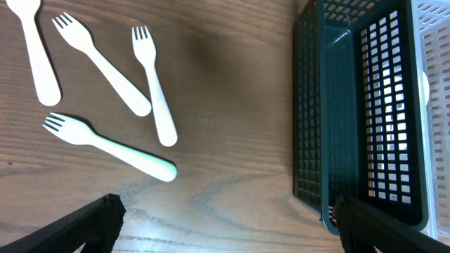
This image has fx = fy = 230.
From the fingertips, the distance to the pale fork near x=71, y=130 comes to 24 centimeters.
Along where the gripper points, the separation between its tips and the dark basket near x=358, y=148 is 21 centimeters.
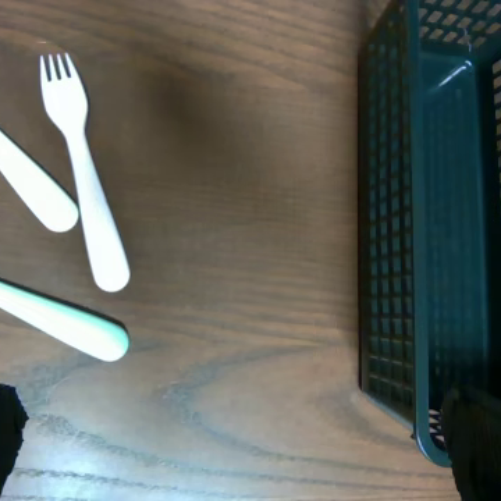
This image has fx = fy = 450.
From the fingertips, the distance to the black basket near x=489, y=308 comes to 30 centimeters.
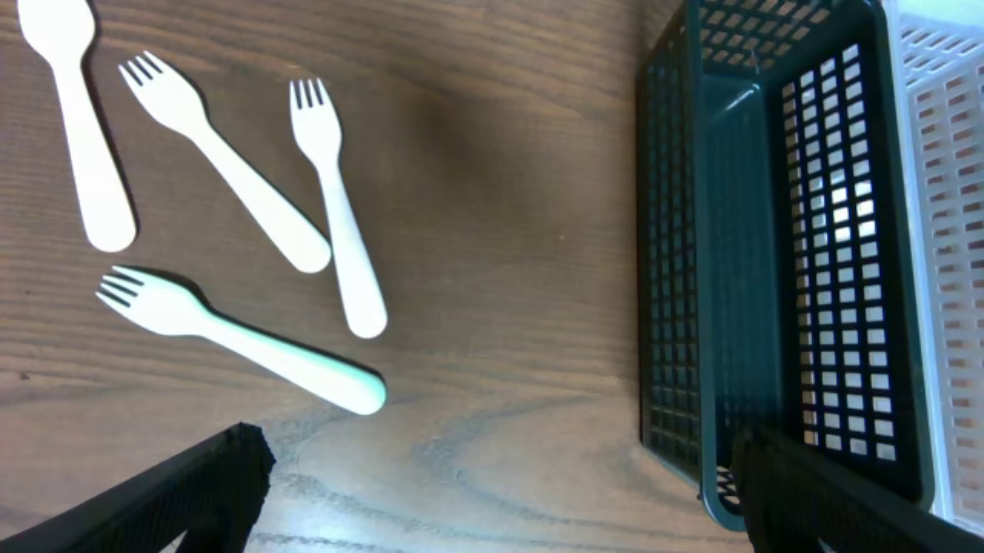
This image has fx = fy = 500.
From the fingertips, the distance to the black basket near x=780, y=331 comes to 30 centimeters.
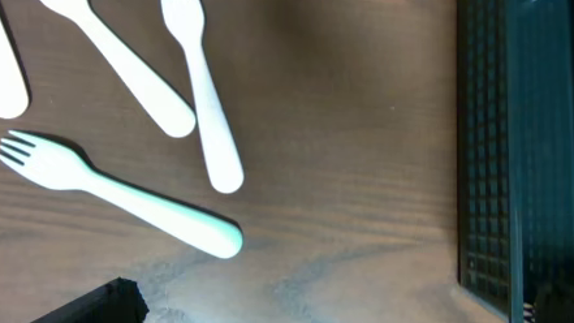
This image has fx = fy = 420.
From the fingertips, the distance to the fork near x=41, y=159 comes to 24 centimeters.
